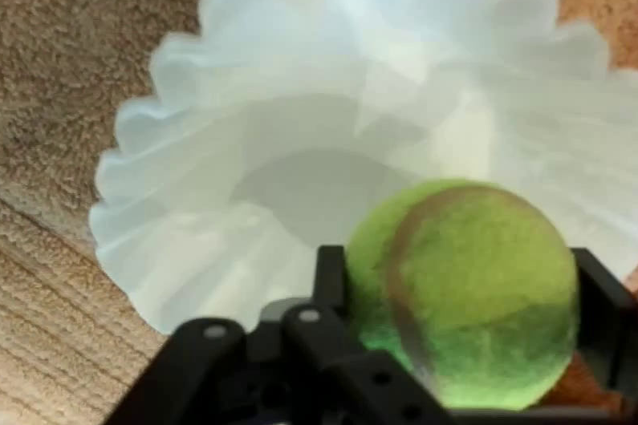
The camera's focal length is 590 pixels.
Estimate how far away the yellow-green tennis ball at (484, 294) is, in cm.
14.1
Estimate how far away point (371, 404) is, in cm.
8.8
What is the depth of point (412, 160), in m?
0.197
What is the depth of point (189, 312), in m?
0.190
